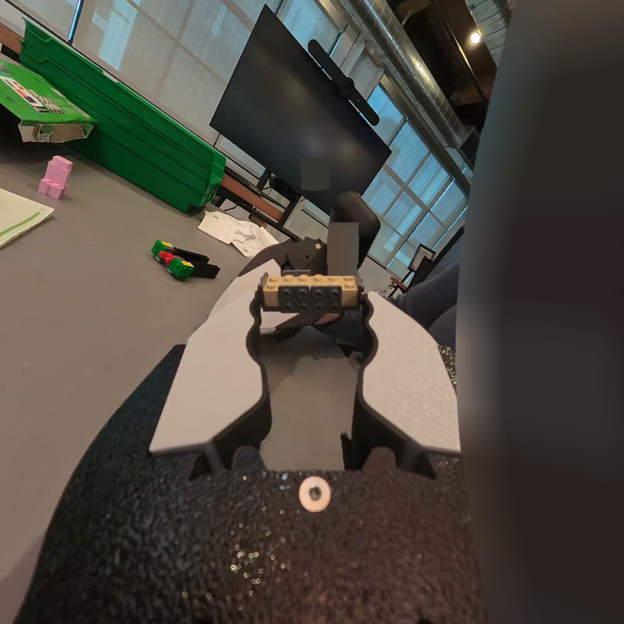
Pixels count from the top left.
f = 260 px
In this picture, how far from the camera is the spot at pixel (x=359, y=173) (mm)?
2948 millimeters
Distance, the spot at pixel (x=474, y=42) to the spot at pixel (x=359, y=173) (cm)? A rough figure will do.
171 centimeters
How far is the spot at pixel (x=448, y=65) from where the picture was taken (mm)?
3302 millimeters
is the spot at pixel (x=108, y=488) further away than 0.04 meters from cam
Yes
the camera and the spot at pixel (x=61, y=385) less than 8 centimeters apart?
No
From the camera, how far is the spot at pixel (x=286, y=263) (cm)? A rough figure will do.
27 centimeters
